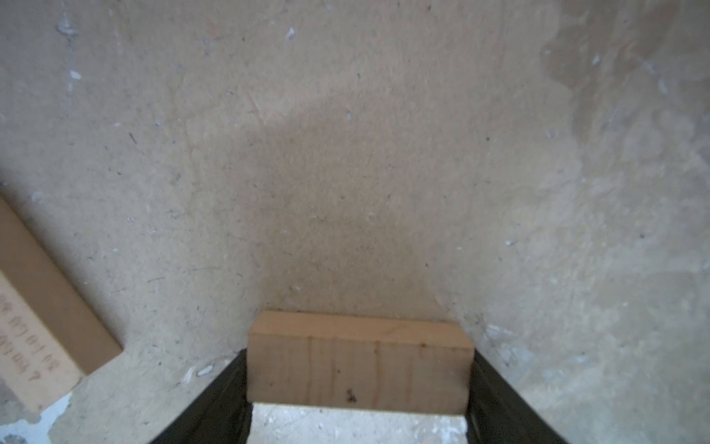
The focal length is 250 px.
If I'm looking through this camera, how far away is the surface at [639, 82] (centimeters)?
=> 8.8 centimeters
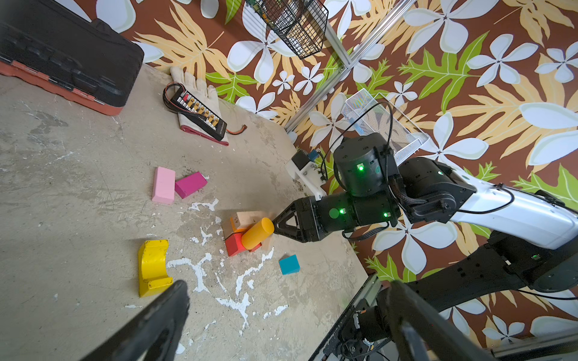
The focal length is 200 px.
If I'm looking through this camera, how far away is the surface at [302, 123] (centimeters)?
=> 103.3 centimeters
